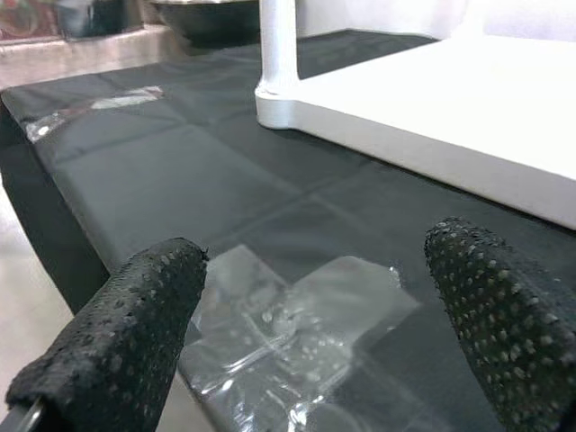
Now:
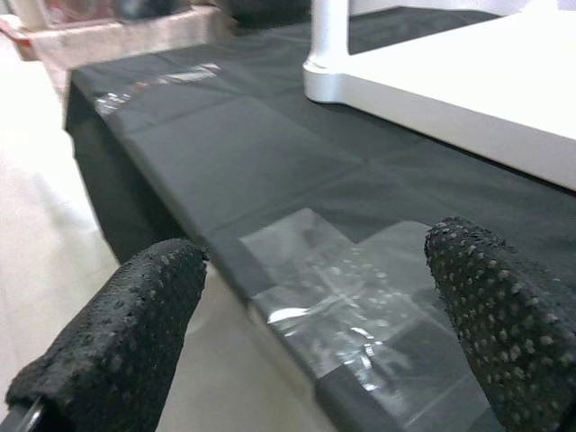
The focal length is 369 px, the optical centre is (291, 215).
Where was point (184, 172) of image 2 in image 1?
[113, 207]
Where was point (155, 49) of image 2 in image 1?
[104, 69]
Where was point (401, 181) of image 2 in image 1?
[342, 211]
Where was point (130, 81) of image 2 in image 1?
[65, 105]
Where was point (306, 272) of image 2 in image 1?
[234, 320]
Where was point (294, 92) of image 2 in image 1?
[243, 116]
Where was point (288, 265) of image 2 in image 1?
[216, 312]
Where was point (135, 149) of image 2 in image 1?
[62, 182]
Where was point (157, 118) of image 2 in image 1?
[90, 146]
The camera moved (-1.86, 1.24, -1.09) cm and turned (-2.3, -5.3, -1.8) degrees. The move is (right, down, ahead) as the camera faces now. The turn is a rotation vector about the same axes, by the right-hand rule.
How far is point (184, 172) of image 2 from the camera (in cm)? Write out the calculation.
Match in image 1: (113, 207)
Lens distortion: small
With the camera's turn undone = (113, 207) rotated by (2.3, 5.3, 1.8) degrees = (154, 188)
Disparity in x = 154 − 184 = -30 px
Pixels from centre = 154 − 291 = -137 px
Depth = (focal length × move right − pixels from centre × move ahead) / disparity = (369 × (-1.86) − (-137) × (-1.09)) / (-30) = (-686.34 − 149.33) / (-30) = -835.67 / (-30) = 27.9 cm
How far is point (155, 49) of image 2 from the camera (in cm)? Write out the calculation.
Match in image 1: (104, 69)
Lens distortion: small
With the camera's turn undone = (104, 69) rotated by (2.3, 5.3, 1.8) degrees = (147, 53)
Disparity in x = 147 − 155 = -8 px, too small to triangulate
Depth by eye ≈ 105.7 cm
